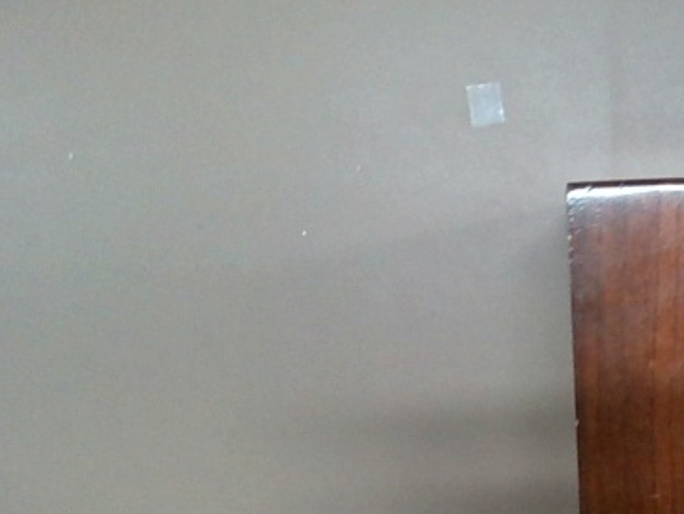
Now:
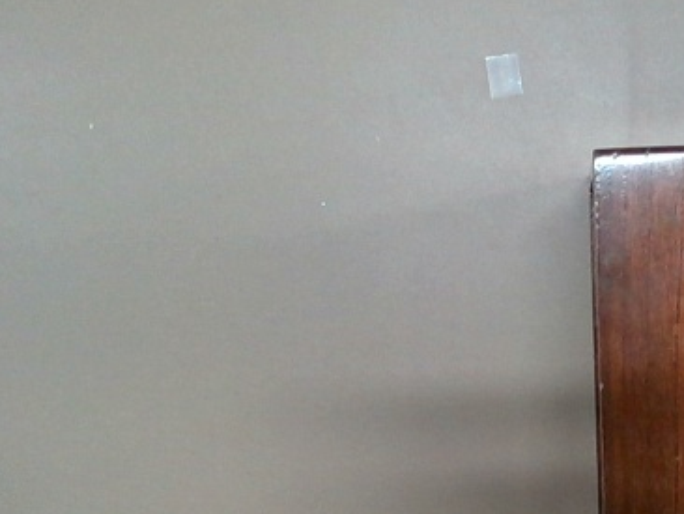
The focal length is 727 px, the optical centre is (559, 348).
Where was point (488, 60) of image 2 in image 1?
[469, 89]
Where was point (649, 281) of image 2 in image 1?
[624, 315]
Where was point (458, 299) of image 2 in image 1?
[441, 329]
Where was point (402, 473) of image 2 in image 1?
[384, 505]
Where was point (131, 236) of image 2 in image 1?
[111, 266]
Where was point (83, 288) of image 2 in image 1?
[61, 318]
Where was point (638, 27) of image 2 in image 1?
[619, 55]
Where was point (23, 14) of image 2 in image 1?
[3, 44]
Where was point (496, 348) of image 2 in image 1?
[479, 378]
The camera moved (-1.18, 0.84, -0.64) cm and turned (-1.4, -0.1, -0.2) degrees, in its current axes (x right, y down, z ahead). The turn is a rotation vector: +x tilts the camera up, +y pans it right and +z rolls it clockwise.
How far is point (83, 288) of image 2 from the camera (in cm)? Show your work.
Same point in image 1: (61, 318)
Lens distortion: small
Corrected for the turn = (61, 318) rotated by (1.4, 0.1, 0.2) degrees = (62, 298)
Parallax in x = 62 - 83 = -21 px
Pixels from centre = 62 - 559 = -497 px
Depth = (focal length · move right - pixels from centre · move ahead) / parallax = (727 · (-1.18) - (-497) · (-0.64)) / (-21) = (-857.86 - 318.08) / (-21) = -1175.94 / (-21) = 56.0 cm
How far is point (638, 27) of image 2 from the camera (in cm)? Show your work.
Same point in image 1: (619, 55)
Lens distortion: small
Corrected for the turn = (619, 55) rotated by (1.4, 0.1, 0.2) degrees = (622, 34)
Parallax in x = 622 - 638 = -16 px
Pixels from centre = 622 - 559 = 63 px
Depth = (focal length · move right - pixels from centre · move ahead) / parallax = (727 · (-1.18) - 63 · (-0.64)) / (-16) = (-857.86 - (-40.32)) / (-16) = -817.54 / (-16) = 51.1 cm
